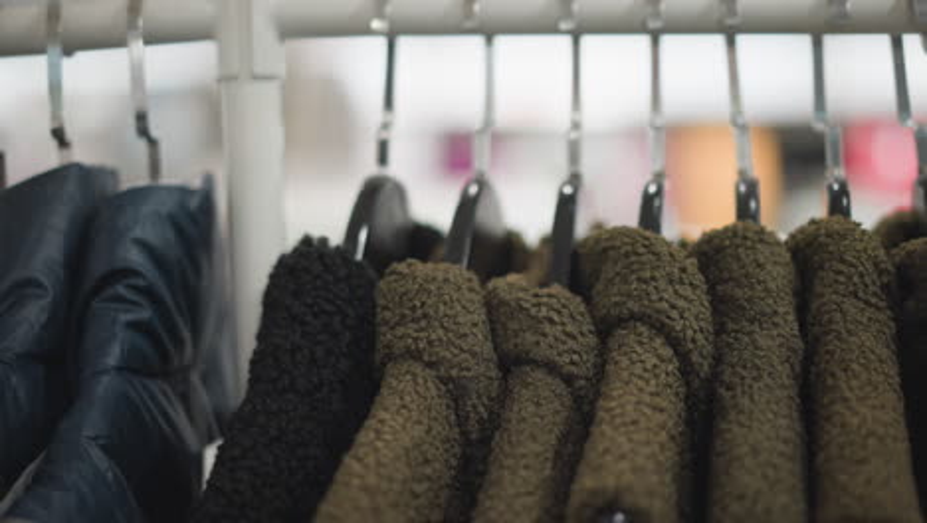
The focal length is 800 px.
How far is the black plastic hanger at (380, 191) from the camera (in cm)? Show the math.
Endpoints: (395, 34), (349, 250)
Physical size ~ 13.6 cm
Apparent size = sqrt((395 - 349)**2 + (250 - 34)**2) = 221 px
Distance = focal length * physical size / apparent size = 800 * 13.6 / 221 = 49.2 cm
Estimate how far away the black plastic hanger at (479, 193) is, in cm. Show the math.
Endpoints: (486, 34), (503, 273)
Physical size ~ 14.8 cm
Apparent size = sqrt((503 - 486)**2 + (273 - 34)**2) = 240 px
Distance = focal length * physical size / apparent size = 800 * 14.8 / 240 = 49.3 cm
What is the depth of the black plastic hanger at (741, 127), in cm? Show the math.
Endpoints: (734, 0), (749, 222)
Physical size ~ 13.0 cm
Apparent size = sqrt((749 - 734)**2 + (222 - 0)**2) = 223 px
Distance = focal length * physical size / apparent size = 800 * 13.0 / 223 = 46.6 cm
